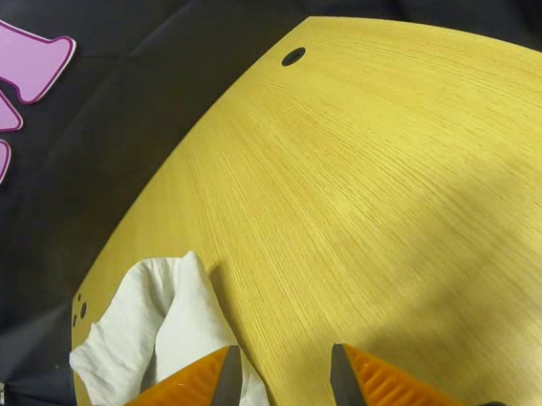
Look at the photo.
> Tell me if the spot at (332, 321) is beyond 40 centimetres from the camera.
No
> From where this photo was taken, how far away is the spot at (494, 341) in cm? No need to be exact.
13 centimetres
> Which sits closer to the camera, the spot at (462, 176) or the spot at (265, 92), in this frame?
The spot at (462, 176)
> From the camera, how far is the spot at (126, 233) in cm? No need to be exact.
66 centimetres
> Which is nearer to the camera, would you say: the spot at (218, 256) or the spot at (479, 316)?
The spot at (479, 316)
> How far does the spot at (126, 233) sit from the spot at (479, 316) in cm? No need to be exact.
70 centimetres
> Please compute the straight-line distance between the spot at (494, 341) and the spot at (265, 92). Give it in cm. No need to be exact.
52 centimetres
